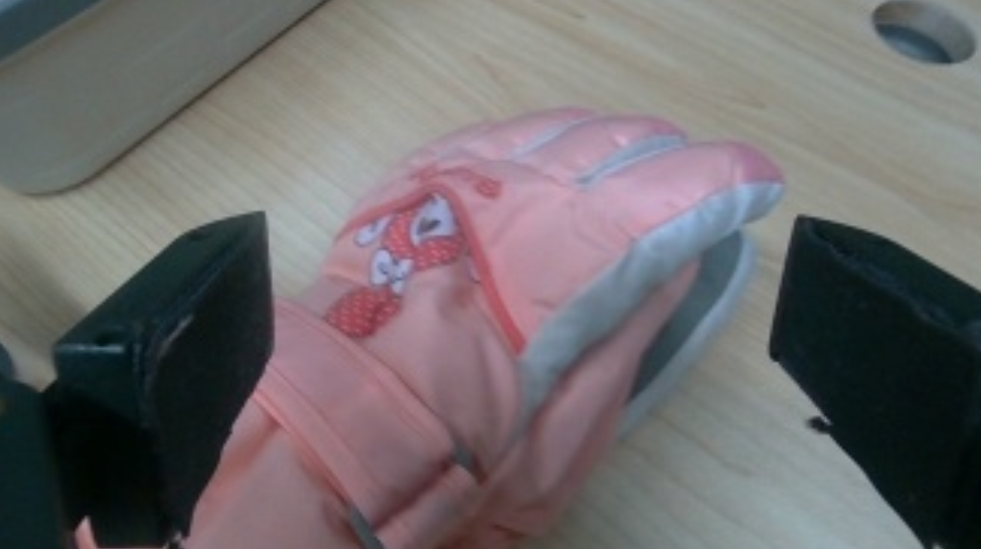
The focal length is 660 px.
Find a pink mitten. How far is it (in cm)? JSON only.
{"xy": [514, 269], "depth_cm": 15.5}
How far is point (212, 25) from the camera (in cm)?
27.8
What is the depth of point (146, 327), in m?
0.065
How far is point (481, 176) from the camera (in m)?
0.172
